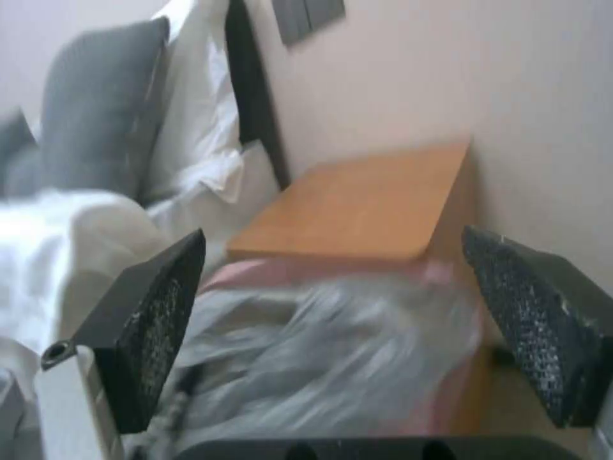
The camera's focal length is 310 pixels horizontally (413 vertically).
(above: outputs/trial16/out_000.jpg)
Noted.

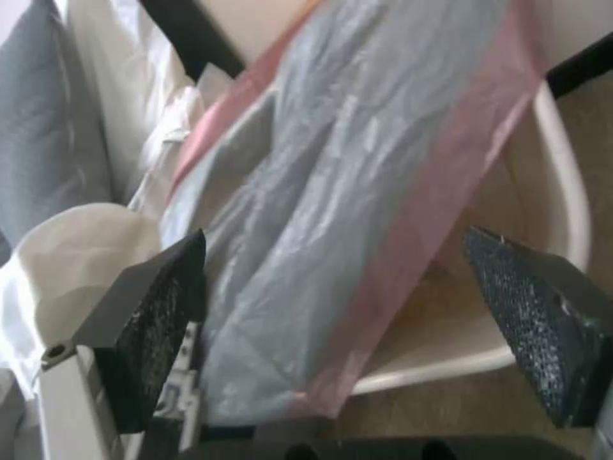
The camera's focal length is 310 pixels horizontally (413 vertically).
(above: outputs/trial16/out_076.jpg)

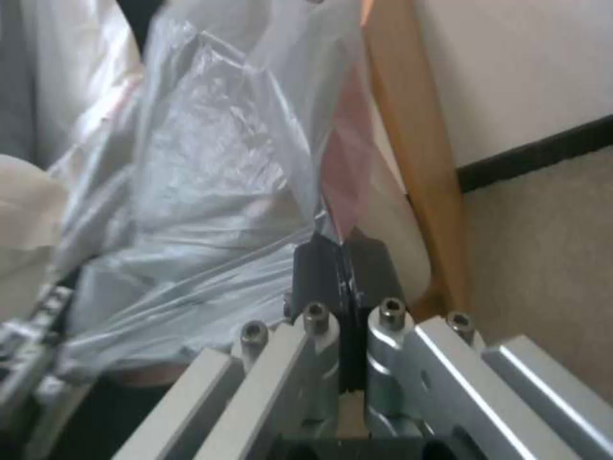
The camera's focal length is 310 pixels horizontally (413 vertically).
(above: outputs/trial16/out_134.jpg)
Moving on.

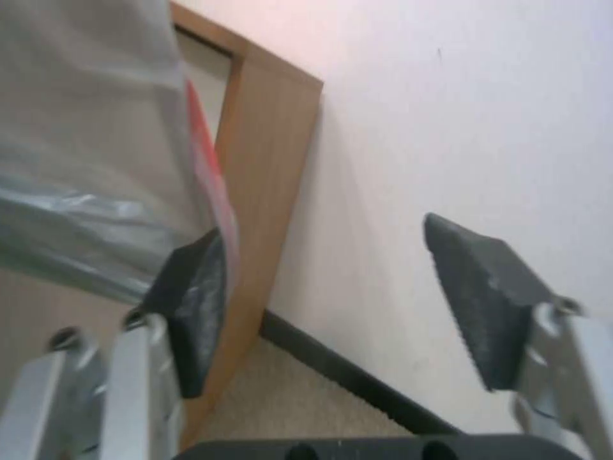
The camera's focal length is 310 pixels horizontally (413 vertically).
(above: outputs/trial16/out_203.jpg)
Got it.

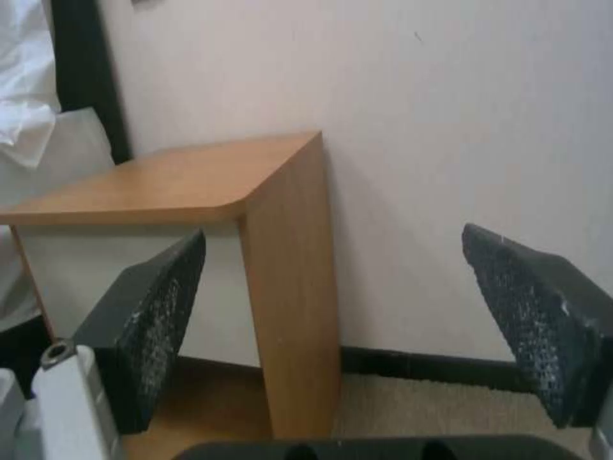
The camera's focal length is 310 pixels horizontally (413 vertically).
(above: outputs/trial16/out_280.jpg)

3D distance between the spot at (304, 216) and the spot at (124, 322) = 43 cm
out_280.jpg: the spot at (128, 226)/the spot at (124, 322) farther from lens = The spot at (128, 226)
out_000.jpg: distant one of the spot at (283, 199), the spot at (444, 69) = The spot at (283, 199)
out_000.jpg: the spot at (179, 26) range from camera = 70 cm
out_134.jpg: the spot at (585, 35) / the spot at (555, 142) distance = 16 cm
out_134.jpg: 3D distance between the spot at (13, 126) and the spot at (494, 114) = 91 cm
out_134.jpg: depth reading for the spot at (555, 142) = 63 cm
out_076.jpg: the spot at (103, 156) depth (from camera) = 62 cm
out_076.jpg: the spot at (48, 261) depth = 34 cm
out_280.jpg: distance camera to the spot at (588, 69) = 47 cm
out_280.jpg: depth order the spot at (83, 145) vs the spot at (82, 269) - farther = The spot at (83, 145)
